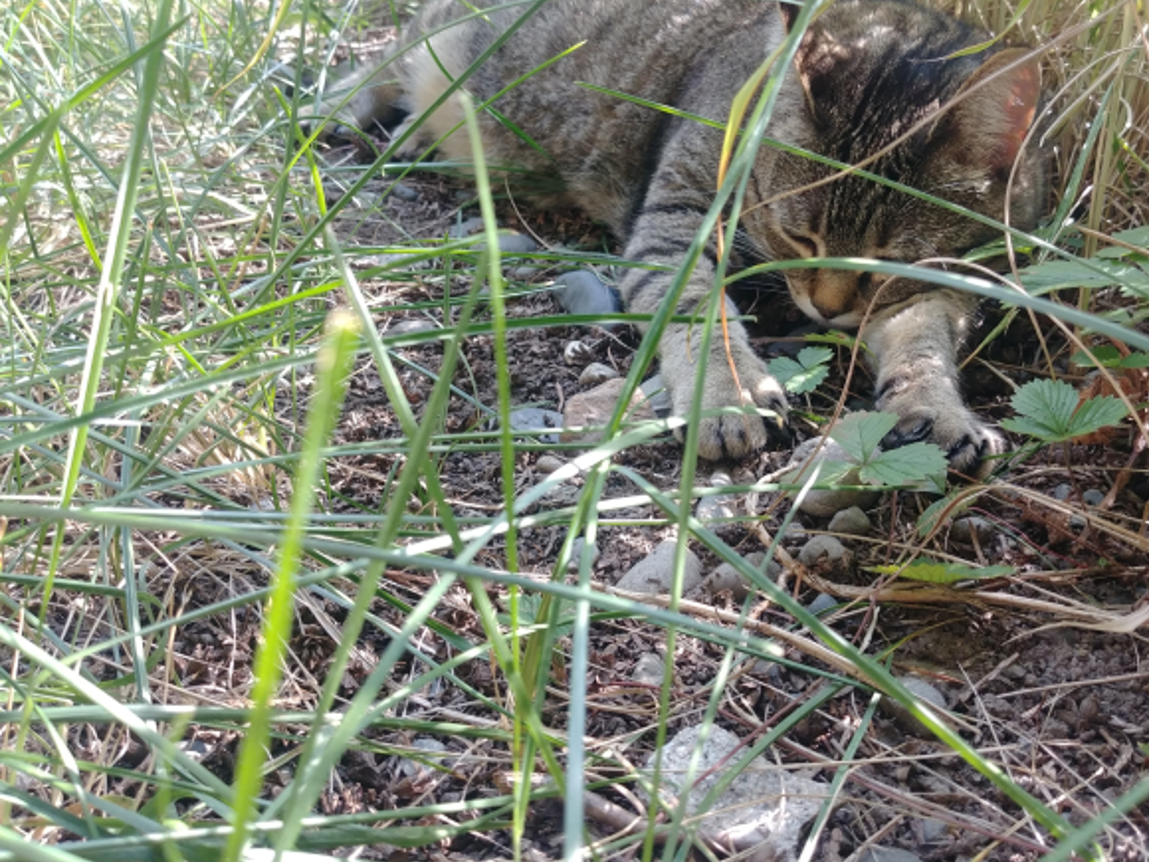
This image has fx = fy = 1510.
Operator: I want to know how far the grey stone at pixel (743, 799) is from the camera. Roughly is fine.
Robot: 0.38 m
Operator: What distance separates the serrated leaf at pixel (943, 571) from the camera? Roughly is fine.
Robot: 0.40 m
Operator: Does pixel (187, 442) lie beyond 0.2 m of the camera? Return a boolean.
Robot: true
